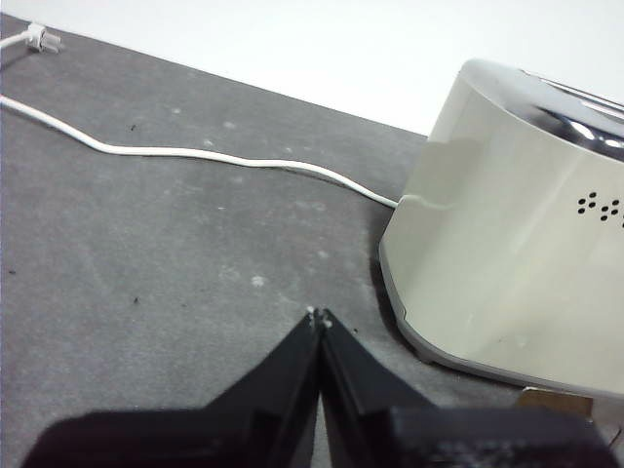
1. Estimate how far from the lens the spot at (x=147, y=247) is. I need it in cm. Reply in plain English.
Relative to the camera, the spot at (x=147, y=247) sits at a depth of 32.1 cm.
2. Is the spot at (x=52, y=230) further back in the scene than the spot at (x=229, y=41)? Reply YES or NO.
NO
3. What is the depth separation between the spot at (x=542, y=367) and the spot at (x=439, y=53), the farther of the two (cm)? Reply in plain English.
In this image, the spot at (x=439, y=53) is behind the spot at (x=542, y=367) by roughly 44.3 cm.
4. If I'm looking through this camera, how far away is the plug near (x=42, y=40) (cm)? Reply in plain English.
Looking through the camera, the plug near (x=42, y=40) is about 55.9 cm away.
